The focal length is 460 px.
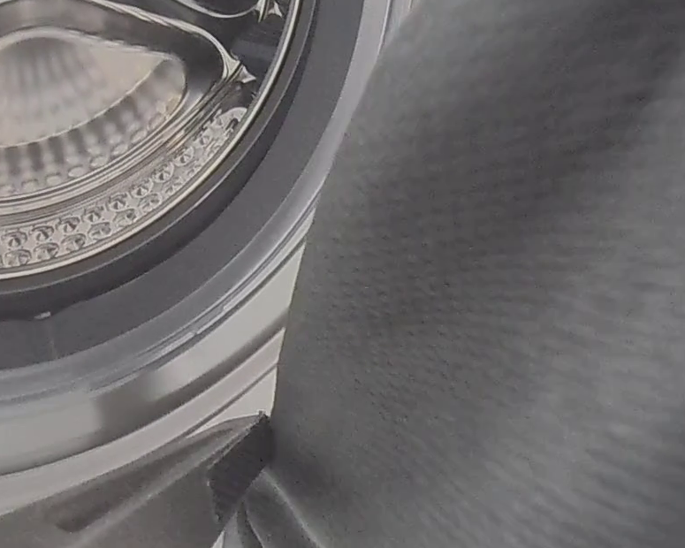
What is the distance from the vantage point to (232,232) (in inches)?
10.43

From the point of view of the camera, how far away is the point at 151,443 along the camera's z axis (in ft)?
0.927

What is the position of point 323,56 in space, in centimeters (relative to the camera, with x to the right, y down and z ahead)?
(-1.4, -11.5, 23.2)

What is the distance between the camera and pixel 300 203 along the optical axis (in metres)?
0.251

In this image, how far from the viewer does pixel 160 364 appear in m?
0.254

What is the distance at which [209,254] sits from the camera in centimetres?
26.3

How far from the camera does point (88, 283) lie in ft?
0.856

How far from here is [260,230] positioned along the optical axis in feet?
0.836

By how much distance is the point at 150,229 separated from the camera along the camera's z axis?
28.7 centimetres

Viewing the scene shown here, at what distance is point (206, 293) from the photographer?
0.251m
